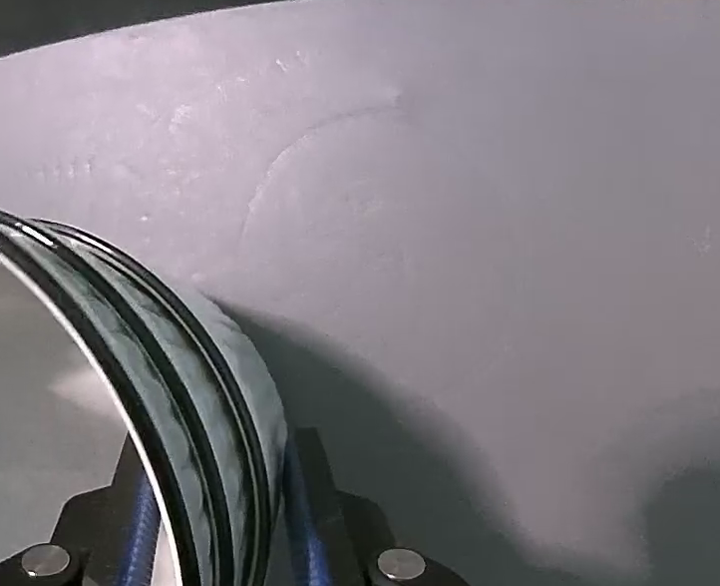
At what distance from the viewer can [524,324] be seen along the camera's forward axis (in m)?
0.151

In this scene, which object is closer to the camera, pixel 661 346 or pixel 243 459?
pixel 243 459

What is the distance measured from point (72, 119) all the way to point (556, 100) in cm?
14.4

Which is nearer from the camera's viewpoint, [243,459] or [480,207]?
[243,459]

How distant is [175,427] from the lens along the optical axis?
0.263 ft

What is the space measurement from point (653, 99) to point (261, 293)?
0.119m

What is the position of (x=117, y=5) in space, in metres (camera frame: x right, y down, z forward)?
(-0.181, -0.229, 0.416)

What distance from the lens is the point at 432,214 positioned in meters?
0.155

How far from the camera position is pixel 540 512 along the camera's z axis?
0.149 metres

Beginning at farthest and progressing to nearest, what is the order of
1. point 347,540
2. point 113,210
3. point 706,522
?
point 113,210 > point 706,522 > point 347,540

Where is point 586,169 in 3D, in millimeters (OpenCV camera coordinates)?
(59, -31, 148)

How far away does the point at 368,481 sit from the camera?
156 mm

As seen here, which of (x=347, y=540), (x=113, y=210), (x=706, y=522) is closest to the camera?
(x=347, y=540)

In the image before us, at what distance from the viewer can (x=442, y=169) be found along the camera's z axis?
0.155 meters

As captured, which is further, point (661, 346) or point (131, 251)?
point (131, 251)

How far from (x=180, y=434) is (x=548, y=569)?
0.379 feet

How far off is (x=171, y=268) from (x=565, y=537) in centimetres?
13.1

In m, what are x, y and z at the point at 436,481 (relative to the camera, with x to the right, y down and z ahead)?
(0.021, 0.048, 0.154)

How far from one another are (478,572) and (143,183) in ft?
0.474

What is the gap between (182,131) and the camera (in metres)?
0.166

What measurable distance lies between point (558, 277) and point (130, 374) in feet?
0.360

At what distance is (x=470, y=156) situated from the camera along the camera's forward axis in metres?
0.153

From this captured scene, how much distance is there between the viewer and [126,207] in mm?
169
